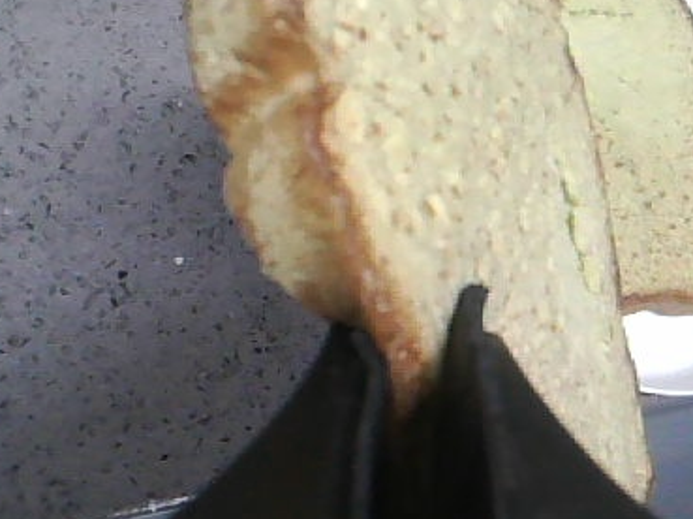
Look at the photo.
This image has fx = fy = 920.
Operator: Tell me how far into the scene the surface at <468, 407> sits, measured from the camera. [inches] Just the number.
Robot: 3.9
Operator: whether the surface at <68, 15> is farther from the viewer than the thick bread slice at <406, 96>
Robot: yep
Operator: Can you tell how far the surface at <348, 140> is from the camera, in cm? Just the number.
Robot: 10.7
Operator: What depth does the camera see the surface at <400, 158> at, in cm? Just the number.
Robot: 11.5
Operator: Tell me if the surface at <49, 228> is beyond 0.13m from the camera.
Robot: yep
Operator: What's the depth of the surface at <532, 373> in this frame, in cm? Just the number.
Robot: 13.7
